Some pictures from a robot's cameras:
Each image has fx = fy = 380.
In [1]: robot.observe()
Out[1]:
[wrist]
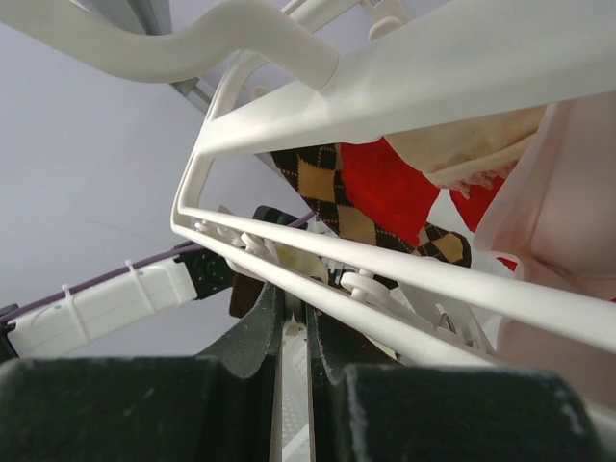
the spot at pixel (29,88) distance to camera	535 millimetres
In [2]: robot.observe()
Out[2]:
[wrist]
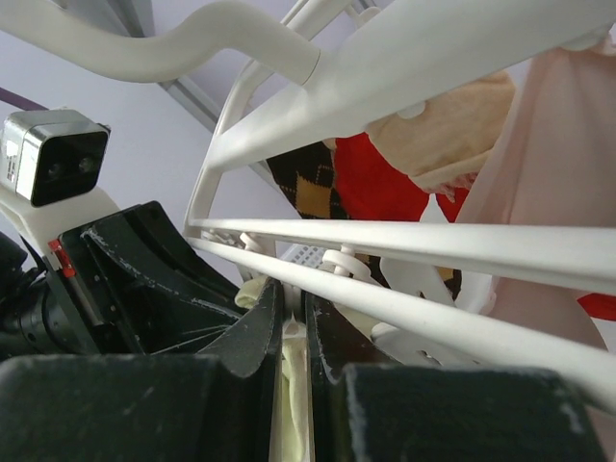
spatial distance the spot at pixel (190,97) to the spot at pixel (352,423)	612 millimetres
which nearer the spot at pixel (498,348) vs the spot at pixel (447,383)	the spot at pixel (447,383)
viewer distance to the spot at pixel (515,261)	63 millimetres
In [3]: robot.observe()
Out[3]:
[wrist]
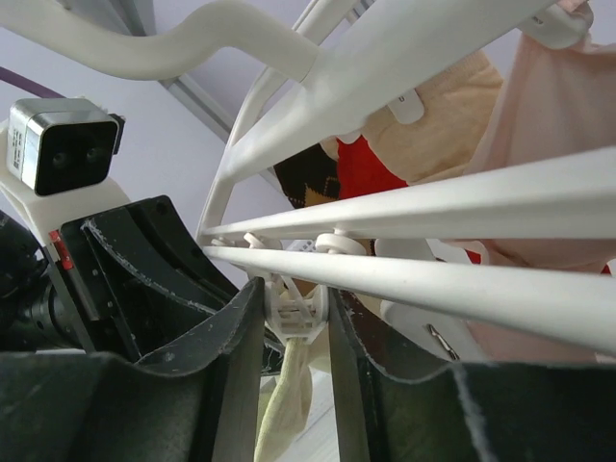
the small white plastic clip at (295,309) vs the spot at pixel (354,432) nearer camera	the spot at pixel (354,432)
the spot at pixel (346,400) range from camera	83 millimetres
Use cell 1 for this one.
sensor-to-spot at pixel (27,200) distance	583 millimetres
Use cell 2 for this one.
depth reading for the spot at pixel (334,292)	99 millimetres
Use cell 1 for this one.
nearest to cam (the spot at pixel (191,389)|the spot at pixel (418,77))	the spot at pixel (191,389)
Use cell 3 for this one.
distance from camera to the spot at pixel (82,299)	182 millimetres
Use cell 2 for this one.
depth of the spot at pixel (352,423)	33 millimetres
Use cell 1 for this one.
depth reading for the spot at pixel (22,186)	574 millimetres
